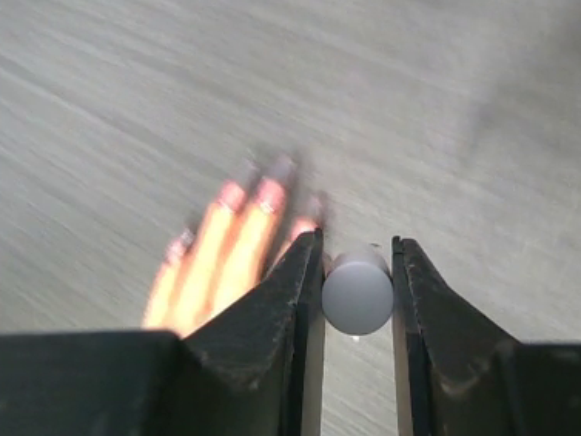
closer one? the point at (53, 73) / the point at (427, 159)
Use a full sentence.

Between the point at (53, 73) and the point at (427, 159), the one that comes first in depth is the point at (427, 159).

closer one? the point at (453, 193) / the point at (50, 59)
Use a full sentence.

Between the point at (453, 193) and the point at (50, 59), the one that comes first in depth is the point at (453, 193).

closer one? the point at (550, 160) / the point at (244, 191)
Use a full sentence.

Between the point at (550, 160) and the point at (244, 191), the one that comes first in depth is the point at (550, 160).

